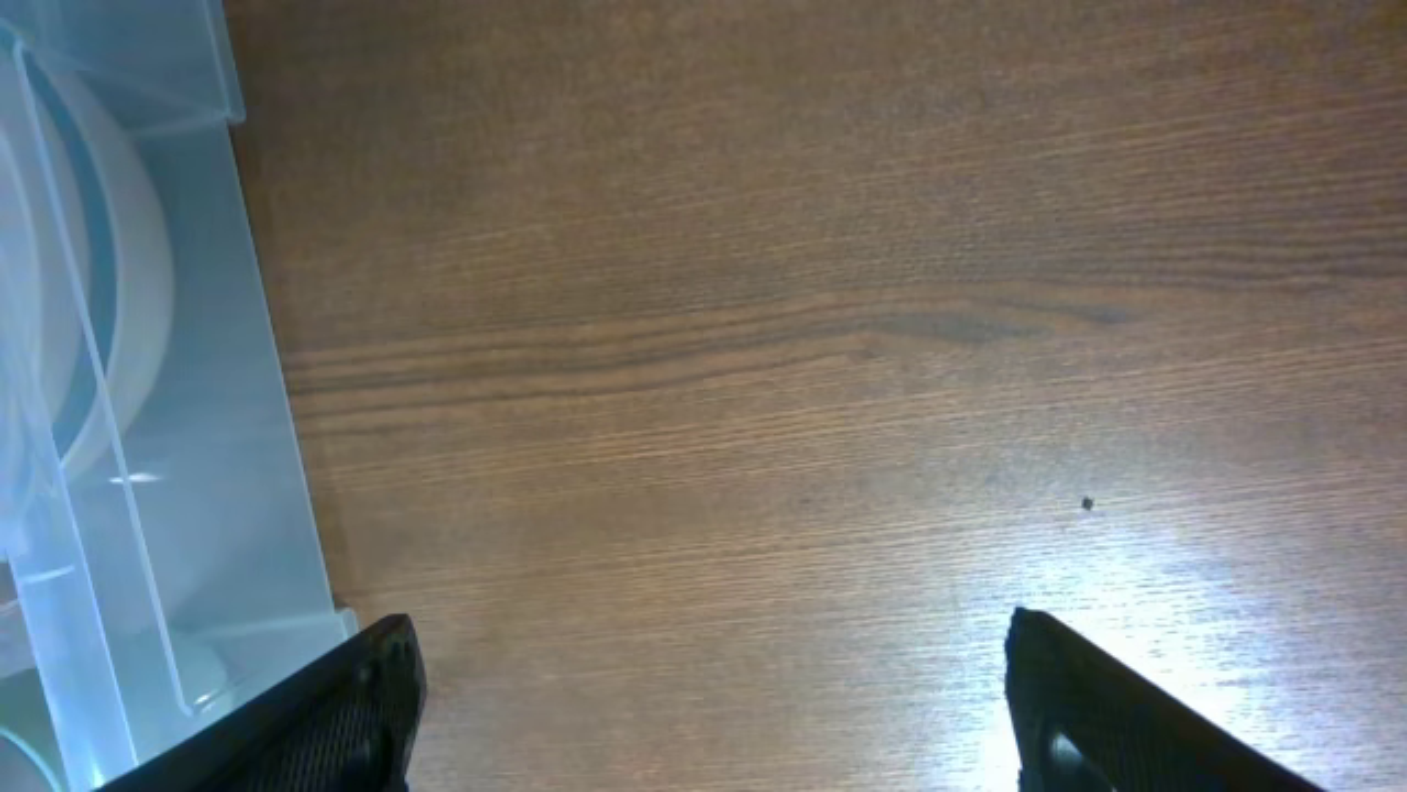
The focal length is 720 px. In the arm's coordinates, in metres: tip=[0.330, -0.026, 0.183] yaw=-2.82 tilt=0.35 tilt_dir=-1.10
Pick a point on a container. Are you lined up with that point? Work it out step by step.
Container: pixel (168, 608)
Going straight down, the gripper lands at: (724, 442)
Gap right in the image ≈ -0.242 m
Gap up in the image ≈ -0.077 m
Image right, in the arm's axes = (cos(yaw), sin(yaw)) = (cos(-2.82), sin(-2.82)) = (-0.949, -0.316)
Image up, in the arm's axes = (-sin(yaw), cos(yaw)) = (0.316, -0.949)
Move = gap right × image right + gap up × image up = -0.242 × (-0.949, -0.316) + (-0.077) × (0.316, -0.949) = (0.205, 0.150) m
Goal = tip + move = (0.330, -0.026) + (0.205, 0.150) = (0.535, 0.124) m
Length of the move = √(0.205² + 0.150²) = 0.254 m
Lined up (within 0.02 m)? 0.254 ≥ 0.02, so no
